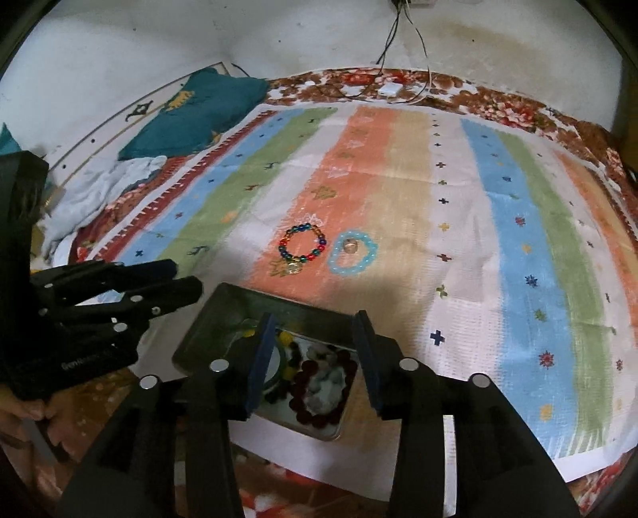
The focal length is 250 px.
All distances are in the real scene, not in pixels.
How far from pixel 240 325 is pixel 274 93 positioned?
1.00 meters

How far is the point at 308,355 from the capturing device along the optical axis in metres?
0.22

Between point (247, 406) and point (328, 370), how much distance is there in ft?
0.52

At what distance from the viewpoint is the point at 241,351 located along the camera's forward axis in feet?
0.27

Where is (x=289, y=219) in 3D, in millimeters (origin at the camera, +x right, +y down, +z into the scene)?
(-42, -62, 360)

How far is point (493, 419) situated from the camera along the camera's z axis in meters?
0.05

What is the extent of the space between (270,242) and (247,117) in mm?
675

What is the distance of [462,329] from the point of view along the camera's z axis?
0.21m

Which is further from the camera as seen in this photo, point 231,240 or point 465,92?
point 465,92

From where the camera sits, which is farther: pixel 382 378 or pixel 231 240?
pixel 231 240

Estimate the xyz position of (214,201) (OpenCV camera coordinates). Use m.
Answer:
(-0.196, -0.114, 0.428)

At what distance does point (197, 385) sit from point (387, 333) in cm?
20.1

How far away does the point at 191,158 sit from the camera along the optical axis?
60.0cm

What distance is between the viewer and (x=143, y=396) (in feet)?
0.18

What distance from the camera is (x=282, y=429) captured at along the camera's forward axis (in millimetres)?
180

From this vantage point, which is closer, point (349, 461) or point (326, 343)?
point (349, 461)

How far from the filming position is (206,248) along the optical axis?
1.117ft

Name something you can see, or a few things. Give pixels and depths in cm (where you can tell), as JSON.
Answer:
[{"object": "teal cloth", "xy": [191, 116], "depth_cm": 64.5}, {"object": "multicoloured bead bracelet", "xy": [303, 243]}, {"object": "dark red bead bracelet", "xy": [317, 418]}, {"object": "light blue bead bracelet", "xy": [353, 253]}, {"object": "metal tray", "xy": [223, 303], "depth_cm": 21.7}]
